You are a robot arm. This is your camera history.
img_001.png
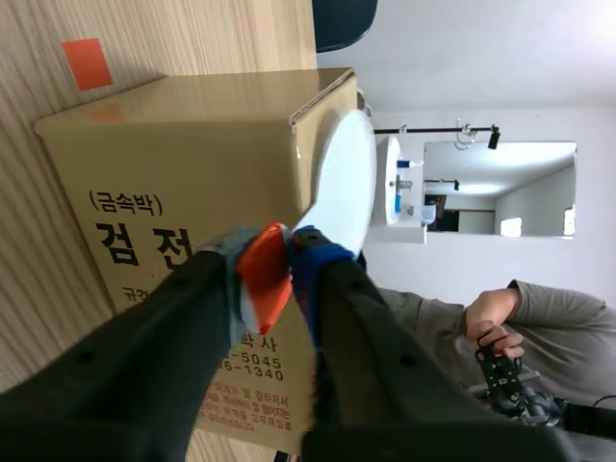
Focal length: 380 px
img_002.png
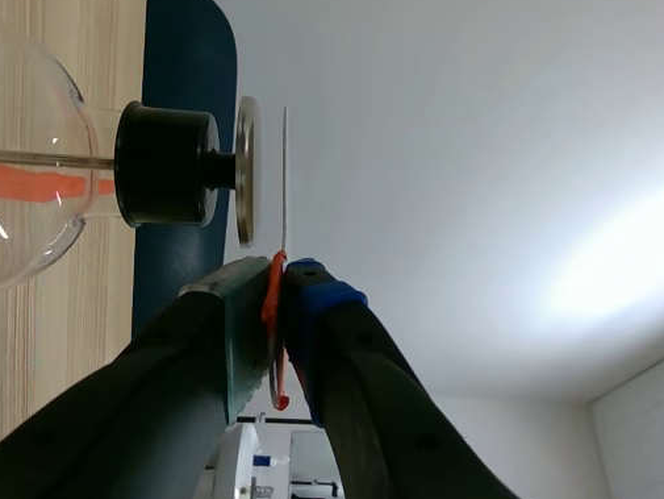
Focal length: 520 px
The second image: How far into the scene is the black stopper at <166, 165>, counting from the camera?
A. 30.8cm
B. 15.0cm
B

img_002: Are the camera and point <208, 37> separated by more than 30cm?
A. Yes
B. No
A

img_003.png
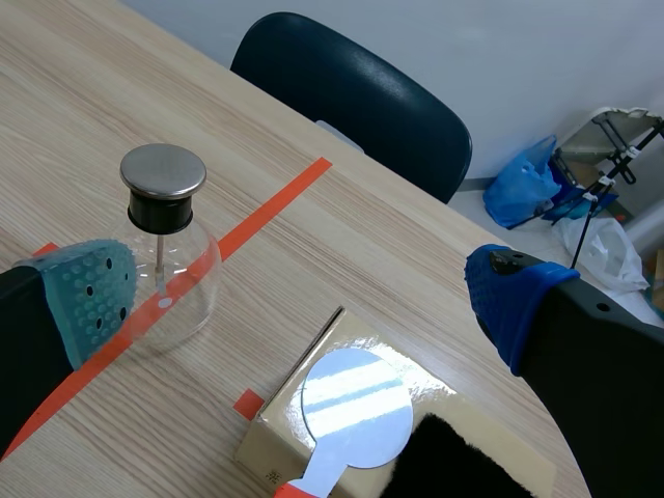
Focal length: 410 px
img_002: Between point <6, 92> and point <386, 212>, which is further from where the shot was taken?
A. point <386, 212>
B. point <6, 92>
A

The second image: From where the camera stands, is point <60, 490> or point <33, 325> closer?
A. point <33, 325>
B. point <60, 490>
B

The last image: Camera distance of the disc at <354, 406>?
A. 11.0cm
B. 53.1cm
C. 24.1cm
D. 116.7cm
C

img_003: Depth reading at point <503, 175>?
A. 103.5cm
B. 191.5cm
B

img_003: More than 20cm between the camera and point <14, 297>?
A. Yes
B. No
B

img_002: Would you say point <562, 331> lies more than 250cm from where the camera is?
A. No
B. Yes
A

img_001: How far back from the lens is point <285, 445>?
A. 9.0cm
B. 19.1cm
B

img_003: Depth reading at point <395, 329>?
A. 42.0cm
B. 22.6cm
A

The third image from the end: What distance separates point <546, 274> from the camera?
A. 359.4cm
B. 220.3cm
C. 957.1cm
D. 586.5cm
B

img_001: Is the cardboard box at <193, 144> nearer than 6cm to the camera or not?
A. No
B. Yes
A

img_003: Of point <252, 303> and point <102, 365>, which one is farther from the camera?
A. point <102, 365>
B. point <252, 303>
B

